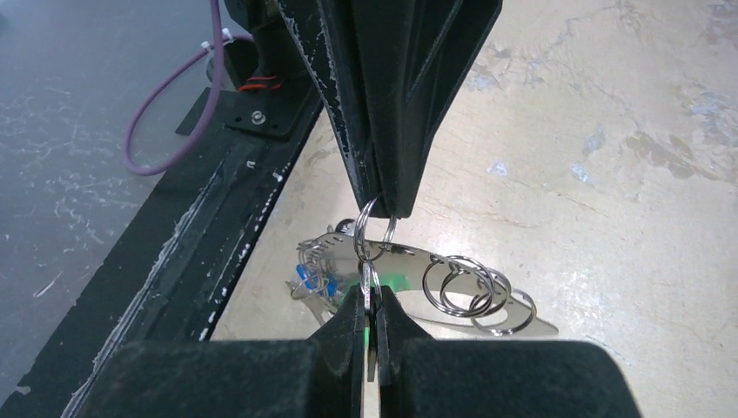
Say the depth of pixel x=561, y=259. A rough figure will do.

287 millimetres

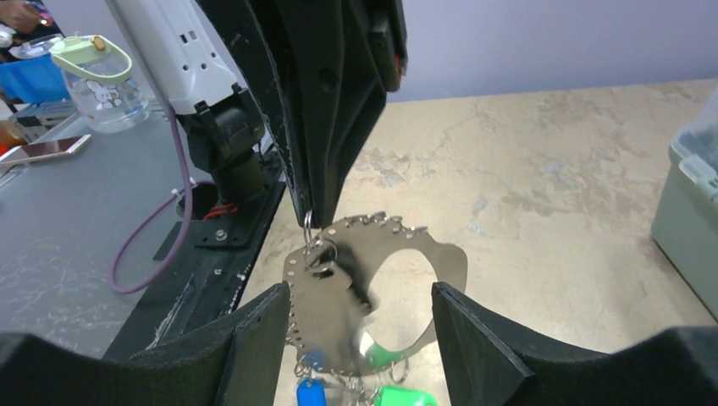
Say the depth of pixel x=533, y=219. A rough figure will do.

412 millimetres

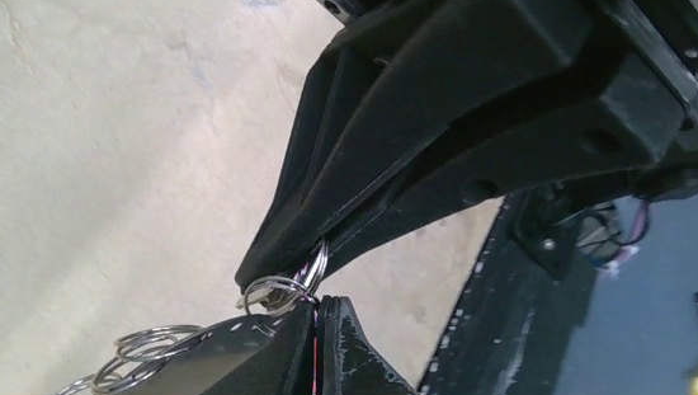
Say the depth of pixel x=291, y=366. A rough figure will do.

95 millimetres

